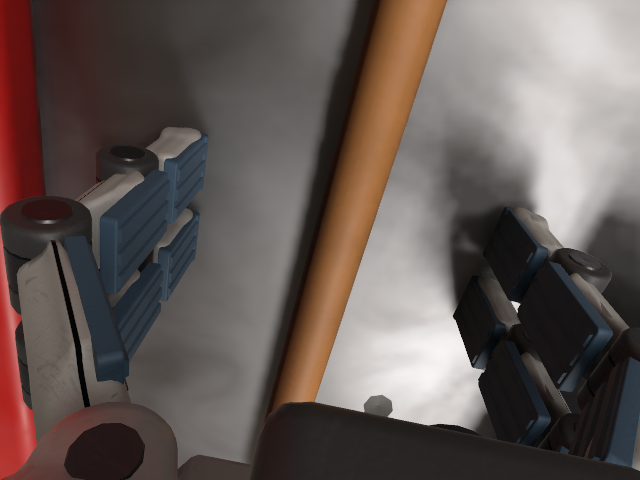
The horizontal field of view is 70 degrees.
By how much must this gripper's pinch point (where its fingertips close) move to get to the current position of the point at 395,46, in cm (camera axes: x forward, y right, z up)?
(-3.6, 1.2, 5.0)

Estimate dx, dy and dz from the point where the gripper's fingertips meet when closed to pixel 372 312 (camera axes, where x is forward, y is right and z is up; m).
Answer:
(0.026, 0.013, -0.025)

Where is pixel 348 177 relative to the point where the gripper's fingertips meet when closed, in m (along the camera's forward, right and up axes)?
(-0.018, 0.001, 0.020)

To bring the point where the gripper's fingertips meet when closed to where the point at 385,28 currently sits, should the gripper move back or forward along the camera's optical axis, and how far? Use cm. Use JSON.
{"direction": "back", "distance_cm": 3.6}

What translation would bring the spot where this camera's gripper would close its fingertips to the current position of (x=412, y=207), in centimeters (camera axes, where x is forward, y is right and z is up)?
(0.4, 2.4, 1.3)

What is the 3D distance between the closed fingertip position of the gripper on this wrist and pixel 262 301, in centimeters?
4.4

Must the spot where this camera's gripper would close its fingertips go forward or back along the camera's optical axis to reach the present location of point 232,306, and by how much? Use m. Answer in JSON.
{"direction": "forward", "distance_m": 0.028}

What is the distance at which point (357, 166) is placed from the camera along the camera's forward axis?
12.9 centimetres

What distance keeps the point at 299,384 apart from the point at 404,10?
129 millimetres

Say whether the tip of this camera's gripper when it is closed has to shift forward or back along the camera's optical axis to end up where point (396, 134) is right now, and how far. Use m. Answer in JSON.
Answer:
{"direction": "back", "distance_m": 0.023}

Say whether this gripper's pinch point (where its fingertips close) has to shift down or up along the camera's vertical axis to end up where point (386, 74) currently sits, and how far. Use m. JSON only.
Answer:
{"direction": "up", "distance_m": 0.045}

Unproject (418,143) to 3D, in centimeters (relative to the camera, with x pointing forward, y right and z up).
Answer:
(14.3, 3.1, 3.0)

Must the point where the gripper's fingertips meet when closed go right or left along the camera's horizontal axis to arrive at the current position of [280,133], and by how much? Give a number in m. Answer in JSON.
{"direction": "left", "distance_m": 0.019}

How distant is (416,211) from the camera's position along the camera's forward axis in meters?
0.154

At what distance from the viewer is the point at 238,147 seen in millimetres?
146

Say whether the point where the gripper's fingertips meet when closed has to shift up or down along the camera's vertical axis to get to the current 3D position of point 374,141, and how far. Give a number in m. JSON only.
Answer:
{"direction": "up", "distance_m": 0.029}

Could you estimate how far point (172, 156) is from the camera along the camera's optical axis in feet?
0.401

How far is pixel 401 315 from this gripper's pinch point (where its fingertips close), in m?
0.044
